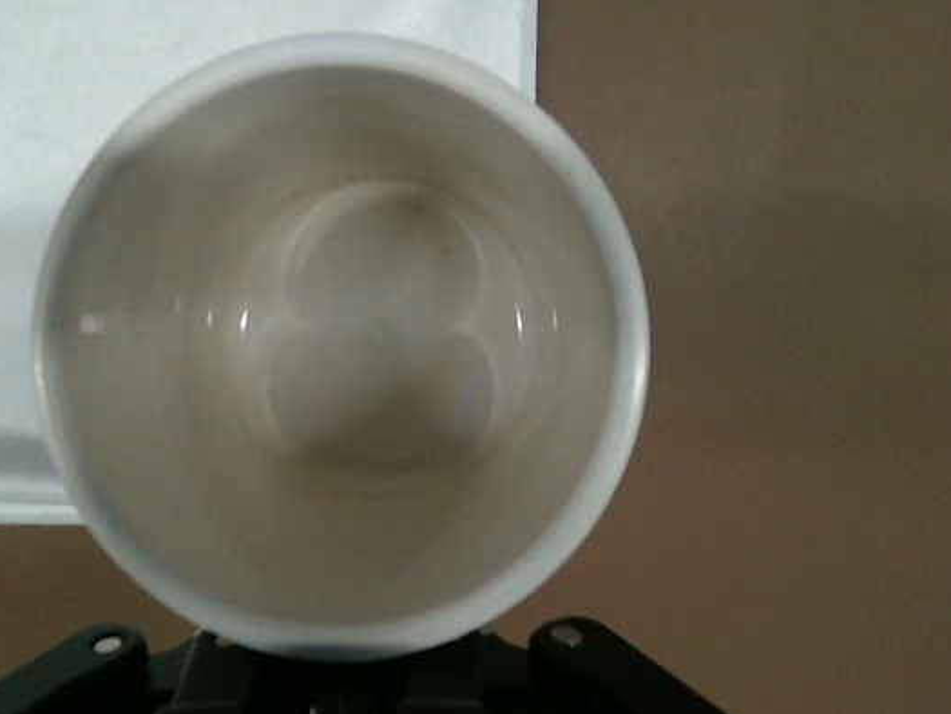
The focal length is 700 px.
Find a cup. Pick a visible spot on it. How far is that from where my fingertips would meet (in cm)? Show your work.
Where the fingertips would meet: at (354, 575), depth ~ 16.4 cm
Cup: at (343, 339), depth ~ 19.6 cm
Forward = object depth - fingertip depth = 19.6 - 16.4 = 3.2 cm
Right of the fingertips ~ -0.5 cm
Down from the fingertips ~ -5.4 cm
Total distance = sqrt(forward**2 + right**2 + down**2) = sqrt(3.2**2 + (-0.5)**2 + (-5.4)**2) = 6.3 cm
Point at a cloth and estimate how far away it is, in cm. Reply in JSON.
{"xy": [0, 19], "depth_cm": 35.7}
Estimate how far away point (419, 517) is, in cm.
17.4
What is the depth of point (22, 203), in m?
0.371
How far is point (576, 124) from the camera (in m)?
0.370
